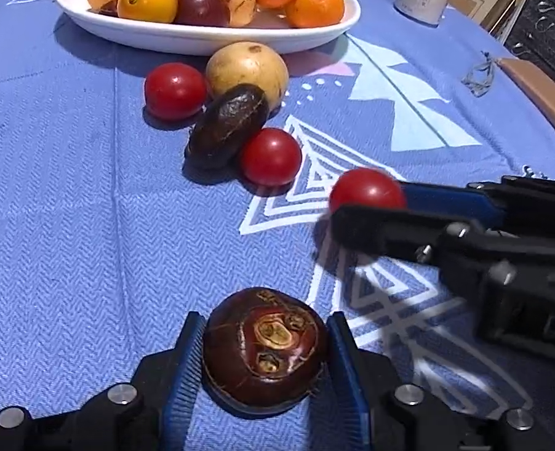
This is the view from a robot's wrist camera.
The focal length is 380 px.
Is the yellow round fruit at (247,71) in excess of 43 cm from the lens?
Answer: no
Is the dark brown round fruit at (264,354) nearer than 6 cm to the camera or not?
Answer: no
From where this photo was taken, how far away is the surface at (114,22)? No need to be exact.
Answer: 18 cm
